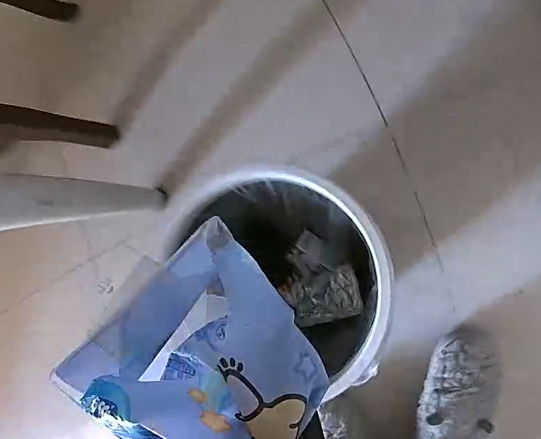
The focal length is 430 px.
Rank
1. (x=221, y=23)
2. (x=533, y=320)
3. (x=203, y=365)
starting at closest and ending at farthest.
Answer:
(x=203, y=365) < (x=533, y=320) < (x=221, y=23)

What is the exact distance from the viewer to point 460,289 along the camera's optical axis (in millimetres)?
587

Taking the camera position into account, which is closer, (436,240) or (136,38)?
(436,240)

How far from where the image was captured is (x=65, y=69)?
819mm

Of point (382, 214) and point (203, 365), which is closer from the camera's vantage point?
point (203, 365)

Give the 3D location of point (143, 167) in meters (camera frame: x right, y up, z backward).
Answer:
(-0.224, 0.098, -0.752)

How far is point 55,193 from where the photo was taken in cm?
47.9

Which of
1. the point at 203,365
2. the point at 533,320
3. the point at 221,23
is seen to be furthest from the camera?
the point at 221,23

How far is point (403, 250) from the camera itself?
2.017ft

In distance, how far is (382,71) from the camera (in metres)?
0.624

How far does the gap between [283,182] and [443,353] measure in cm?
35.1

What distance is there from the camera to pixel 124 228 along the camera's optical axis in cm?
76.4

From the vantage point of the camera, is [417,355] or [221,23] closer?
[417,355]

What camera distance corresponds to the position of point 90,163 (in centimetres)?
79.2

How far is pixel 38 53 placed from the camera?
84.9cm

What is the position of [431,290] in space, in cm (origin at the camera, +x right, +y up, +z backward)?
(23.8, -9.7, -60.1)

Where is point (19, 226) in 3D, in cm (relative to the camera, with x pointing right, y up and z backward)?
(-28.5, 0.5, -43.6)

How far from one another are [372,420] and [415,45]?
0.592m

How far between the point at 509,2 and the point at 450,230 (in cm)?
39.9

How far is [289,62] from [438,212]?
0.327 m

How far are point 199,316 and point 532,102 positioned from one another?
64.2 centimetres

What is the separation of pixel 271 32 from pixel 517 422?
29.26 inches

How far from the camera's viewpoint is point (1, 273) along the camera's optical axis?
88.2cm
